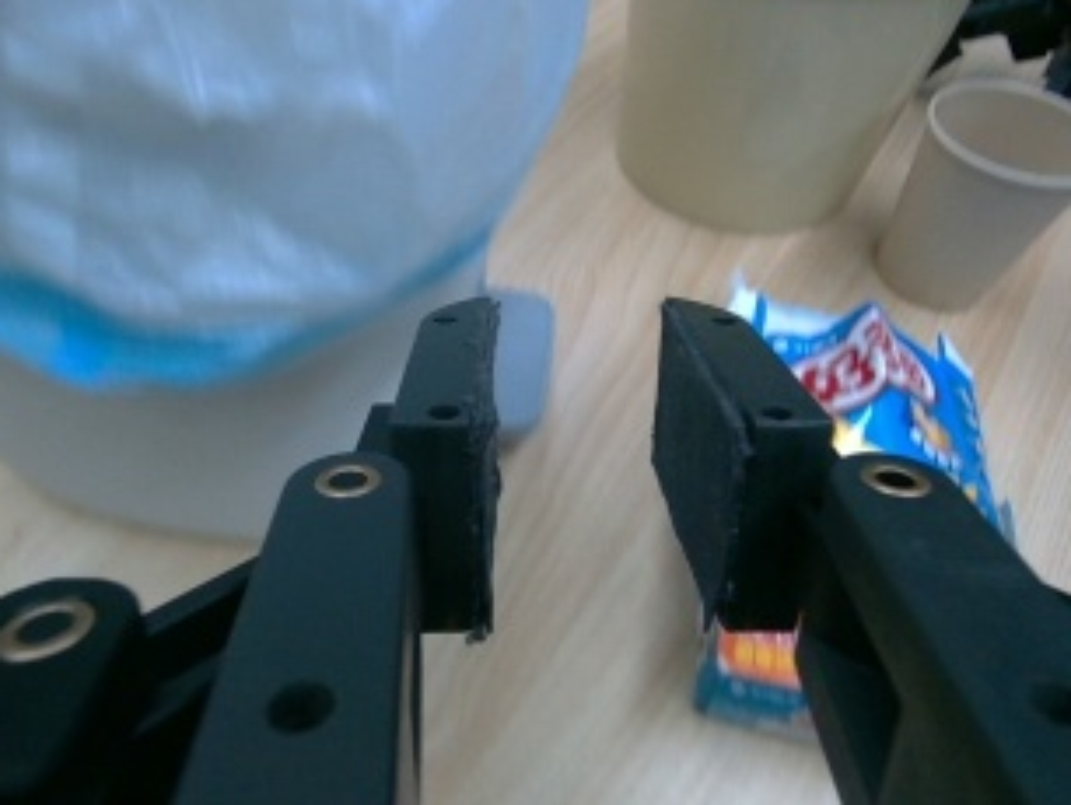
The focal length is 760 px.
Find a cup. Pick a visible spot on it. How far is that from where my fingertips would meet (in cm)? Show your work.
Where the fingertips would meet: pixel (596, 398), depth ~ 11.2 cm
Cup: pixel (1016, 148), depth ~ 34.5 cm
Forward = object depth - fingertip depth = 34.5 - 11.2 = 23.3 cm
Right of the fingertips ~ 21.4 cm
Down from the fingertips ~ -11.1 cm
Total distance = sqrt(forward**2 + right**2 + down**2) = sqrt(23.3**2 + 21.4**2 + (-11.1)**2) = 33.5 cm
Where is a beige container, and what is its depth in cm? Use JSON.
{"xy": [778, 54], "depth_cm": 30.7}
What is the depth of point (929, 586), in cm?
6.3
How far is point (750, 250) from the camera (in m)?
0.382
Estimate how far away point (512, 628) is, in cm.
26.0
